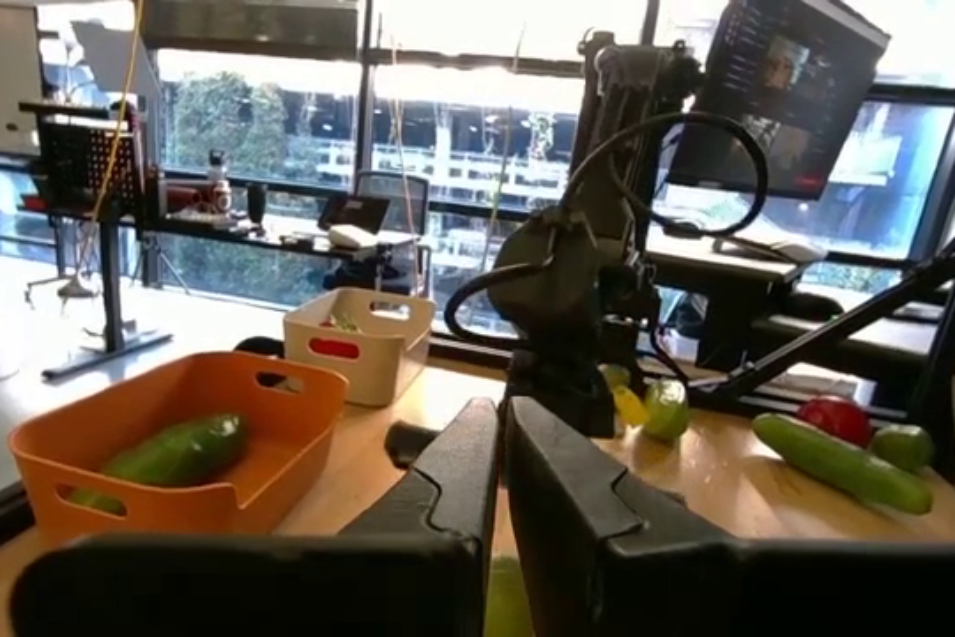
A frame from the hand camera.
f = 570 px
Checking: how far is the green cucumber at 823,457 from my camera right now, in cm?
54.1

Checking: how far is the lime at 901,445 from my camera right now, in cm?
58.1

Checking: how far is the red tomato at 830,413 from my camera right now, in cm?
59.5

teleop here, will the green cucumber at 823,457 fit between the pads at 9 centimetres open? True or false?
True.

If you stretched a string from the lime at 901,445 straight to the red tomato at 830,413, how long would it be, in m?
0.072

